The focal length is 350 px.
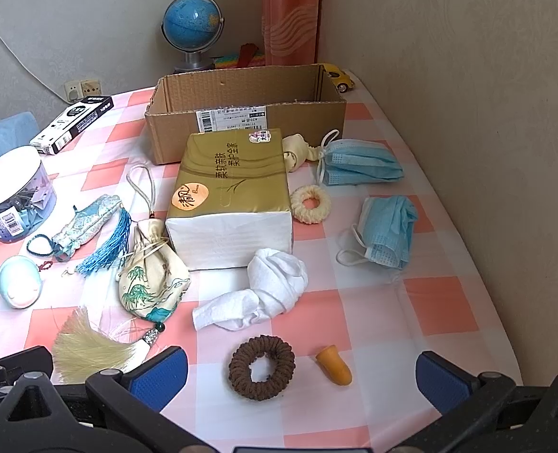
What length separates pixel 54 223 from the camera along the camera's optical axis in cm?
36.0

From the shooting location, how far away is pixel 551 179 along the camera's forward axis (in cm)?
20.7

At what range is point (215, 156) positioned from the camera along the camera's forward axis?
1.047ft

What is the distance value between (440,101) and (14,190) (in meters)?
0.49

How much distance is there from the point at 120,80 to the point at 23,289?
134.7 centimetres

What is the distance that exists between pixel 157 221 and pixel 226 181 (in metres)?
0.07

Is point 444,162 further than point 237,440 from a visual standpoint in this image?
Yes

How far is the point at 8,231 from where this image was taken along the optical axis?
330mm

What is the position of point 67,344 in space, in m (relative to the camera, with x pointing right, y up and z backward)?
(-0.173, -0.089, -0.240)

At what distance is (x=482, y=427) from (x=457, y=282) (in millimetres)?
258

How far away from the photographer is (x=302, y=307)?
10.77 inches

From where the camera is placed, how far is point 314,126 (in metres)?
0.41

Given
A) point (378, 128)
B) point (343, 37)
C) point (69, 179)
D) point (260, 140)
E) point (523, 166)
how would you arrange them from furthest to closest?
point (343, 37) → point (378, 128) → point (69, 179) → point (260, 140) → point (523, 166)

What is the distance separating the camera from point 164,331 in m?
0.26

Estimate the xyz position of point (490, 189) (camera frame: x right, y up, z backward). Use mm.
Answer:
(193, 39, -286)

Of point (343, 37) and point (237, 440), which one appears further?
point (343, 37)

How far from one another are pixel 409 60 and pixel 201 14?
90.9 centimetres

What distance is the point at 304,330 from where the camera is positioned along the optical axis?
0.847 feet

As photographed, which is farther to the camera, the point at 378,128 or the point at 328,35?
the point at 328,35

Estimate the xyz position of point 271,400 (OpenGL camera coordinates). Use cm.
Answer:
(-0.7, -11.6, -21.9)

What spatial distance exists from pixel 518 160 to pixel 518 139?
0.02 metres

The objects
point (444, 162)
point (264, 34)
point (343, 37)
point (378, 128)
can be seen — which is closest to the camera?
point (444, 162)

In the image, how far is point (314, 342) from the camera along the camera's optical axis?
0.823 ft
